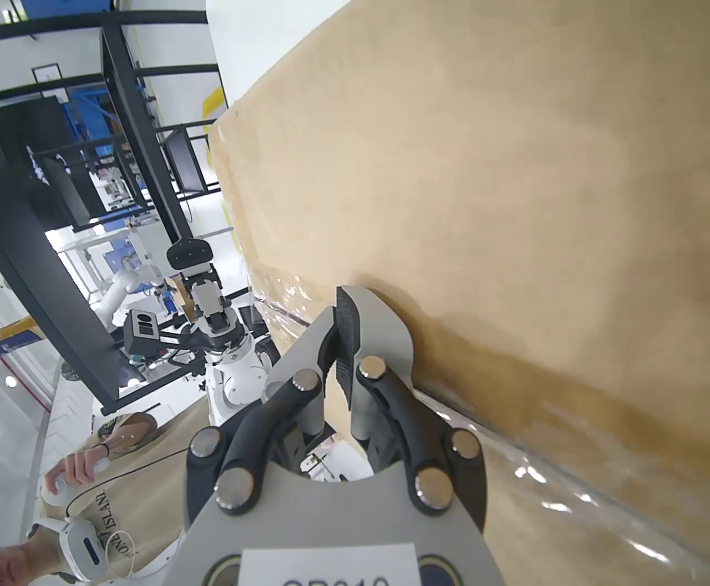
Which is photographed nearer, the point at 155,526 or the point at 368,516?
the point at 368,516

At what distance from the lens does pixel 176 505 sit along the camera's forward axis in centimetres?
63.1

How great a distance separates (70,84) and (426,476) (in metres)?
1.148

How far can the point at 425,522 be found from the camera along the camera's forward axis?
6.0cm

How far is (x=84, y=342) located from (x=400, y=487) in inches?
35.34

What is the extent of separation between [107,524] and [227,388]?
575 millimetres

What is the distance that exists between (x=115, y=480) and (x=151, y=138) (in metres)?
0.843

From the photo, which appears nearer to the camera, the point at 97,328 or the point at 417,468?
the point at 417,468

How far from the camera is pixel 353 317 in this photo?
0.097 meters

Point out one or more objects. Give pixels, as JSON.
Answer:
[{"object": "cardboard", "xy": [472, 193]}, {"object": "shiny tape", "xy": [554, 476]}]

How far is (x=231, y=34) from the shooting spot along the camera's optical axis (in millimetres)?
381

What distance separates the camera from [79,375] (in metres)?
0.576

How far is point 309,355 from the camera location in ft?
0.314

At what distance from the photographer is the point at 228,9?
357 mm

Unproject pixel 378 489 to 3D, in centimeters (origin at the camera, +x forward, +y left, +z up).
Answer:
(6.3, -0.7, -4.6)

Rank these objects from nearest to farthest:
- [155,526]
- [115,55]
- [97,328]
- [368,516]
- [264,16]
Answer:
[368,516] → [264,16] → [115,55] → [155,526] → [97,328]

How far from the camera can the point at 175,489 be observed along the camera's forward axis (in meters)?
0.656

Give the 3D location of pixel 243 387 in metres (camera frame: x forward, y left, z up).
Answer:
(0.451, 0.176, -0.155)
